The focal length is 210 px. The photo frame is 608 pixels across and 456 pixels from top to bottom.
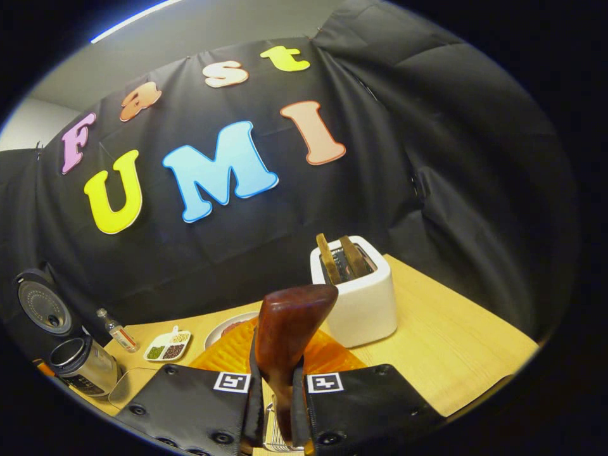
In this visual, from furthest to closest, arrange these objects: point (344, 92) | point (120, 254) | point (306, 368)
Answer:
point (344, 92) > point (120, 254) > point (306, 368)

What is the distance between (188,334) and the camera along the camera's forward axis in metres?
0.449

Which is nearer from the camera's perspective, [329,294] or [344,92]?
[329,294]

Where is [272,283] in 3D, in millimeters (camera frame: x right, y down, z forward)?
(-108, 220, 676)

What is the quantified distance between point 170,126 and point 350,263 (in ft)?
2.550

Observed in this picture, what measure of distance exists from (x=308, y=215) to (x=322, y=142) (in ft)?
0.990

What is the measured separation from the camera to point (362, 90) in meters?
0.636

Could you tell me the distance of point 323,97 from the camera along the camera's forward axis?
0.658m

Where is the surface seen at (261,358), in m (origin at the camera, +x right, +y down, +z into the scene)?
(-0.018, 0.068, 0.074)

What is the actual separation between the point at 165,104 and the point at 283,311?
2.990ft

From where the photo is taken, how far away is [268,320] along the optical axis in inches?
2.73

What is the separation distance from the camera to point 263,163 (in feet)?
2.069

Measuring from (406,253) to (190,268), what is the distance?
0.803 metres

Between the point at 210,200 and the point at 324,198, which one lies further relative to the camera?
the point at 324,198

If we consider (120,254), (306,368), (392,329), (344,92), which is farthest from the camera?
(344,92)

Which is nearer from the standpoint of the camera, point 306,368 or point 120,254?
point 306,368

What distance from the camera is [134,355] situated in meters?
0.333

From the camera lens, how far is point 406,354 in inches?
9.58

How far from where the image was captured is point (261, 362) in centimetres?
7.4

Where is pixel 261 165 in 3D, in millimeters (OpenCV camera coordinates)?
(-134, -235, 629)

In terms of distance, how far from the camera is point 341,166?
692 mm

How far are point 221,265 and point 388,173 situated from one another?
70.5cm

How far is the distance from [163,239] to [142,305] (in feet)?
1.179
